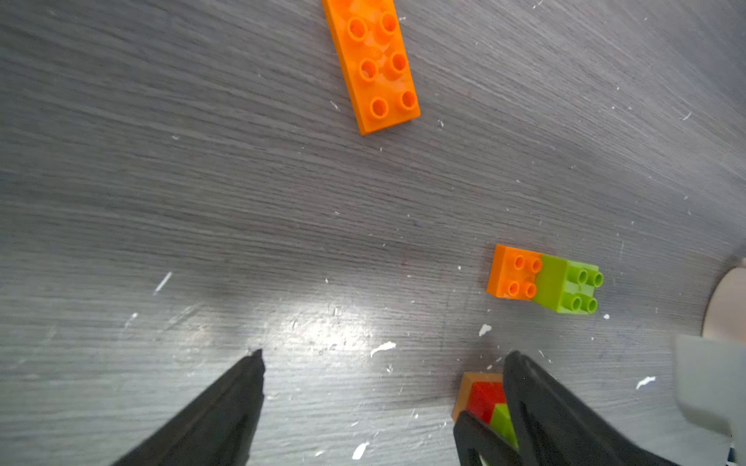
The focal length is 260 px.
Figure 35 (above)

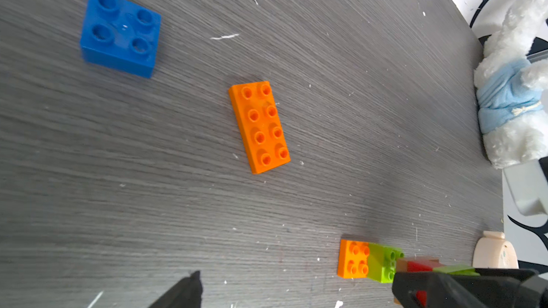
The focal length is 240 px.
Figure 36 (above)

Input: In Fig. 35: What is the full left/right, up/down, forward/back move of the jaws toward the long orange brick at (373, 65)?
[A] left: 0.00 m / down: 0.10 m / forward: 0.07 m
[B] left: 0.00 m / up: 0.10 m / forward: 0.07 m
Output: B
